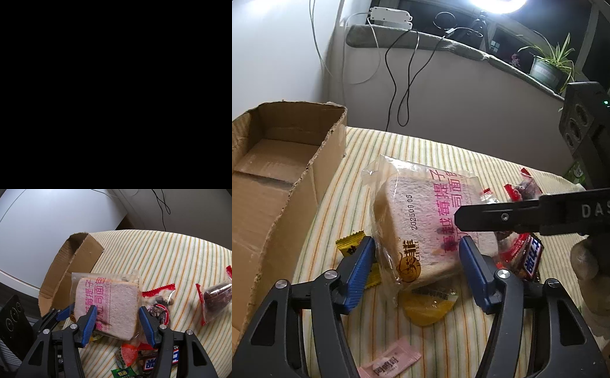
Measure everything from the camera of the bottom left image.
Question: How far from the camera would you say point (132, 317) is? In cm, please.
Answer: 10.9 cm

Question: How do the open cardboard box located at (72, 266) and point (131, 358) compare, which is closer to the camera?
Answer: point (131, 358)

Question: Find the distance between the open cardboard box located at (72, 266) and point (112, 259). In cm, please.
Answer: 9.0 cm

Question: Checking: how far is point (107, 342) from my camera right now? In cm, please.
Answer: 14.6 cm

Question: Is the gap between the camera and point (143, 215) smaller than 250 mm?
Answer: no

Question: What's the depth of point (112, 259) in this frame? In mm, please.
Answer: 214 mm

